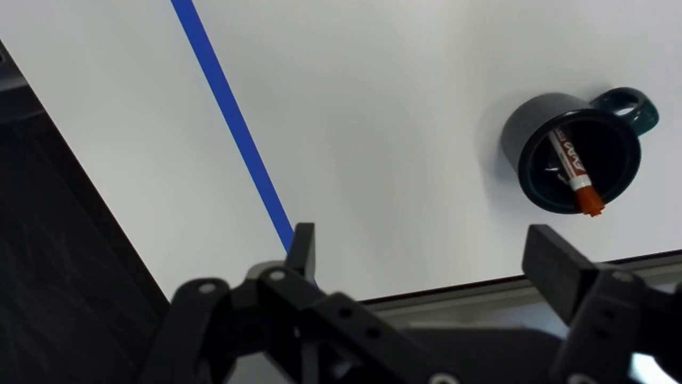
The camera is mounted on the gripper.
* **nearest to cam (the leaning marker at (569, 159)|the spot at pixel (31, 30)):** the leaning marker at (569, 159)
* **nearest to cam (the spot at pixel (36, 173)|the spot at pixel (563, 242)):** the spot at pixel (563, 242)
* **nearest to cam (the spot at pixel (581, 353)|the spot at pixel (321, 40)):** the spot at pixel (581, 353)
